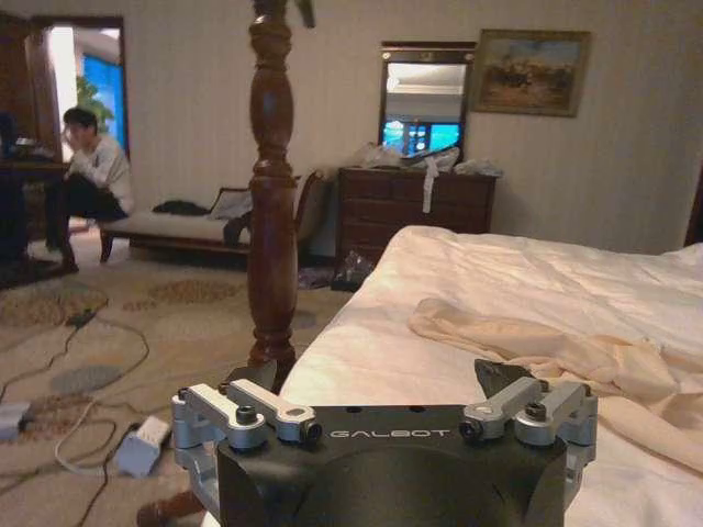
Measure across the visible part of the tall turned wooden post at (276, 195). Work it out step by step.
Actual span ≈ 7.4 cm
Opposite edges: (253, 195), (293, 195)
Apparent span = 293 - 253 = 40 px
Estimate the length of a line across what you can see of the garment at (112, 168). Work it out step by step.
Actual span ≈ 33.8 cm
Opposite edges: (98, 188), (123, 153)
Apparent span = √((123 - 98)² + (188 - 153)²) = 43 px
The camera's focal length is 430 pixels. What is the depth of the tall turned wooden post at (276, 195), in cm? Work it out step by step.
Depth = focal length × actual span / apparent span = 430 × 7.4 / 40 = 79.5 cm
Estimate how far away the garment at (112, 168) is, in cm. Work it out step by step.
Depth = focal length × actual span / apparent span = 430 × 33.8 / 43 = 338.0 cm
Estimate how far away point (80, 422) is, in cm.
141.0
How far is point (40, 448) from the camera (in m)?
1.267
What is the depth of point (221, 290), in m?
3.030
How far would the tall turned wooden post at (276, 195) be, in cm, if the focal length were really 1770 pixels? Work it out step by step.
Depth = focal length × actual span / apparent span = 1770 × 7.4 / 40 = 327.4 cm
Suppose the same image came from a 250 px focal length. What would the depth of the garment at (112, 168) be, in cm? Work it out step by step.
Depth = focal length × actual span / apparent span = 250 × 33.8 / 43 = 196.5 cm
